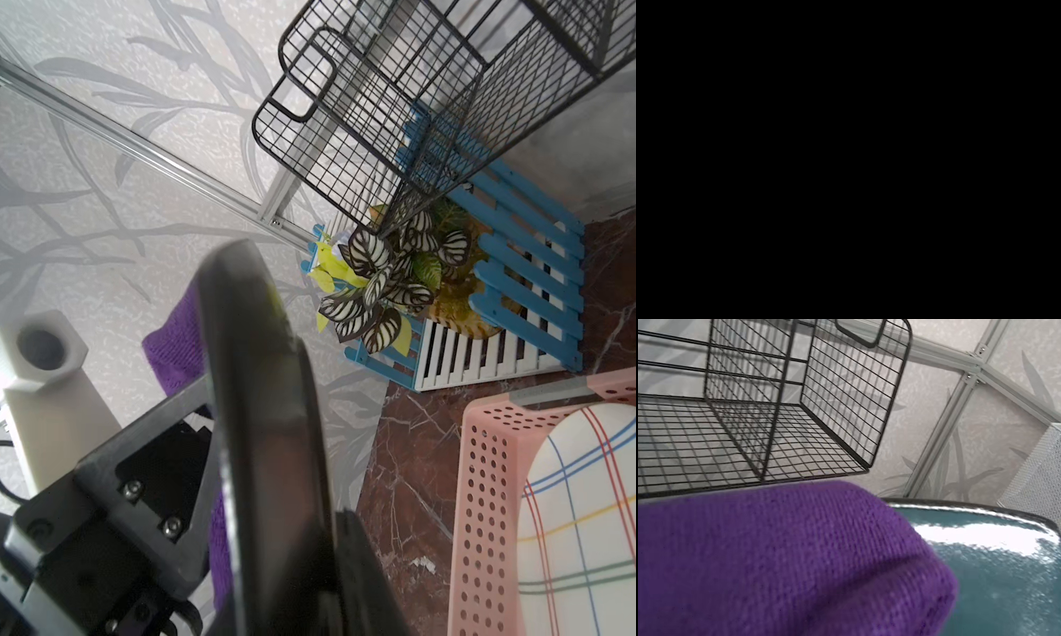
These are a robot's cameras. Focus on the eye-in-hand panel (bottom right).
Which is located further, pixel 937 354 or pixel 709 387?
pixel 937 354

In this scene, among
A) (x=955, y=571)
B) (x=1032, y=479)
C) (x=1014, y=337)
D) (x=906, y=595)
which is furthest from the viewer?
(x=1014, y=337)

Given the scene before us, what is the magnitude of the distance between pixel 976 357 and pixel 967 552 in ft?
2.159

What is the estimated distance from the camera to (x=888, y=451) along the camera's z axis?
0.752 m

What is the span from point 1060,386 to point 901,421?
1.115 ft

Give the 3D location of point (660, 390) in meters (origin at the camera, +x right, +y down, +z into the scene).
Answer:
(-0.218, -0.099, 0.409)

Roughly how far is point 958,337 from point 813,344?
356 millimetres

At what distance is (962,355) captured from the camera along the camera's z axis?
62.6 centimetres

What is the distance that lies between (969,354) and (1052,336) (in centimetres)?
16.9

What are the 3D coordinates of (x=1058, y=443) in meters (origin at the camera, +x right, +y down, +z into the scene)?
(0.379, -0.057, 0.514)

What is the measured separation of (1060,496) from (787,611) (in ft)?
2.126

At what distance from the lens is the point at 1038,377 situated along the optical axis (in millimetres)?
599

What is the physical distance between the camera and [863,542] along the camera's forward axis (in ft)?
0.290

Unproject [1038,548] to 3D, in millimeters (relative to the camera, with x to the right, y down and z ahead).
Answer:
(78, 28, 121)

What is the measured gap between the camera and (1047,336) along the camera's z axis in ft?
1.885

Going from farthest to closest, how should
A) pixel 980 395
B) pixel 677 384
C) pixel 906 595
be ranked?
pixel 980 395 → pixel 677 384 → pixel 906 595

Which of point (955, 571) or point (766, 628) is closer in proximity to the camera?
point (766, 628)

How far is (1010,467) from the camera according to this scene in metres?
0.664

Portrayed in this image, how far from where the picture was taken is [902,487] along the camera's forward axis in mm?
882

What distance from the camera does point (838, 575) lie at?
8.4 cm

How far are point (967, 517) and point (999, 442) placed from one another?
645 mm

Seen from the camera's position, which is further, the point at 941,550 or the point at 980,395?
the point at 980,395

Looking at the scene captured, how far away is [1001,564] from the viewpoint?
0.382ft
